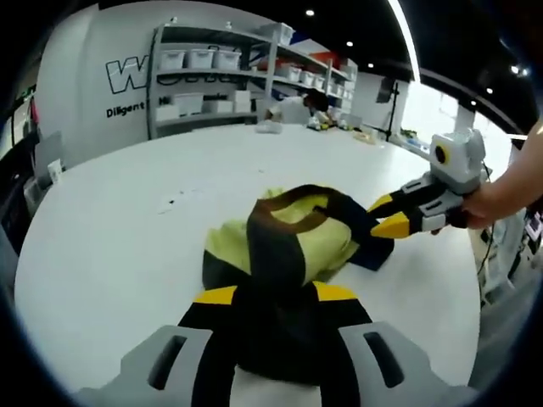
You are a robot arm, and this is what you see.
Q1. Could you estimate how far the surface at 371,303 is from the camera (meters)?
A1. 0.169m

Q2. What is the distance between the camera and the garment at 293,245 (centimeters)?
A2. 16.0cm

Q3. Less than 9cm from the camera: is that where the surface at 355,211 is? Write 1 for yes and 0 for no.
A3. 0

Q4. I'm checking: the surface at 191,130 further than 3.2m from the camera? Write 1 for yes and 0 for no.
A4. 0

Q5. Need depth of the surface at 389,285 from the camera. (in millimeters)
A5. 190mm

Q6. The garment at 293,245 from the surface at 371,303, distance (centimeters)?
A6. 12.8cm

